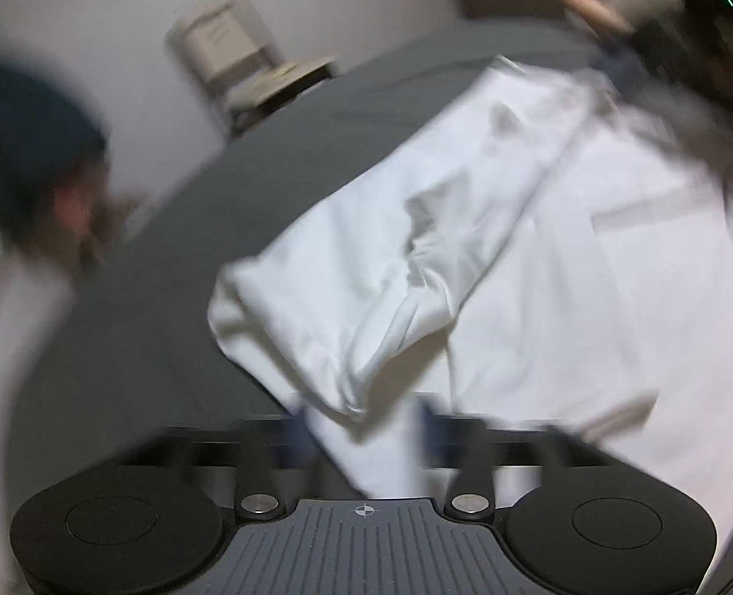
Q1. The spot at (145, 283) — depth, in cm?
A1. Approx. 36.8 cm

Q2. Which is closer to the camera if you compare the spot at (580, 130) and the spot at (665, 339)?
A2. The spot at (665, 339)

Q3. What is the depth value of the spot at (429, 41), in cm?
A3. Approx. 68.0 cm

